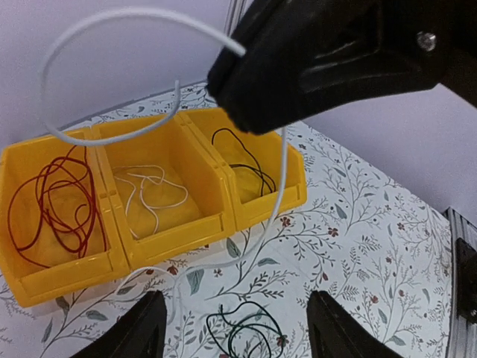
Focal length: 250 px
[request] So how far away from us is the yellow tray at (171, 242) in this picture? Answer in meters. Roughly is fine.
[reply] 0.24
